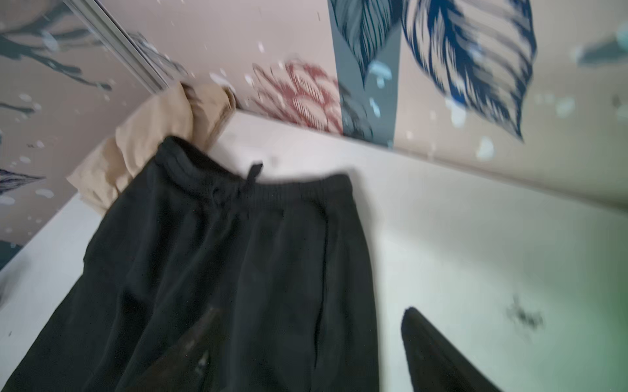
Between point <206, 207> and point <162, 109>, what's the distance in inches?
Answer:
11.0 inches
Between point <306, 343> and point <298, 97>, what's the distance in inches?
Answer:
13.5 inches
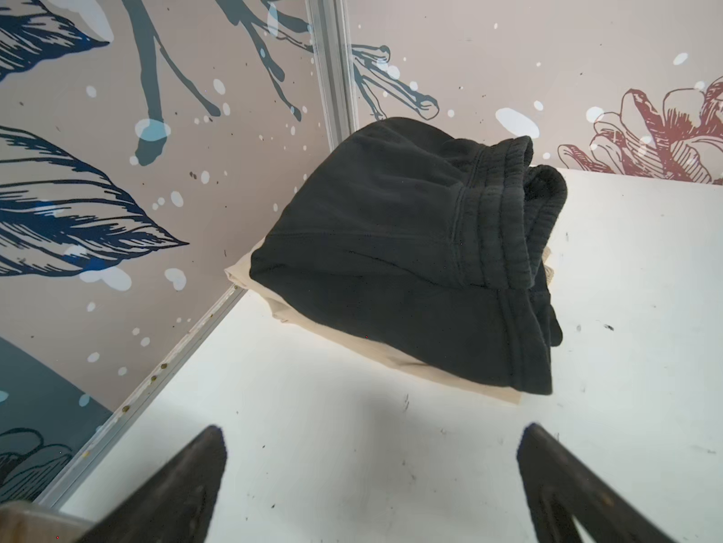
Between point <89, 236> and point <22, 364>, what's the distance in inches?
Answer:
3.8 inches
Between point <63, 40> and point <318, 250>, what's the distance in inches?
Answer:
8.7 inches
